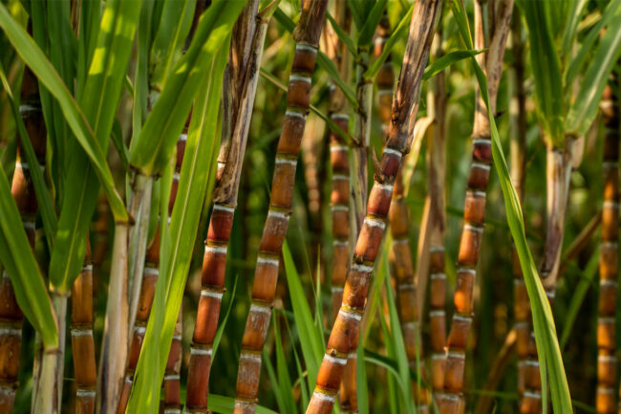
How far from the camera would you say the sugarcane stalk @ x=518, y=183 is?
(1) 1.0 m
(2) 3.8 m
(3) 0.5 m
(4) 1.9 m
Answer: 4
